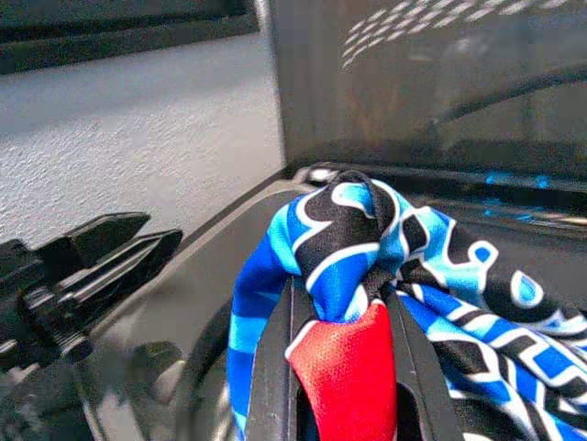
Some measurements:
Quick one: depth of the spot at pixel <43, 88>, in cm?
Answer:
37.3 cm from the camera.
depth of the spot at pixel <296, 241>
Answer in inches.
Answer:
The camera is 3.4 in from the spot at pixel <296, 241>.
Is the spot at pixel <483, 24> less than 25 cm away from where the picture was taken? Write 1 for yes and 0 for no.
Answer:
0
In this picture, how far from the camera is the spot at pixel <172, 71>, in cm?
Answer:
Close to 47.8 cm.
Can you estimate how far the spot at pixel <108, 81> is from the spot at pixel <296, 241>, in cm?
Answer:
Looks like 42.9 cm.
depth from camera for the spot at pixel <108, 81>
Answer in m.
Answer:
Looks like 0.423 m.
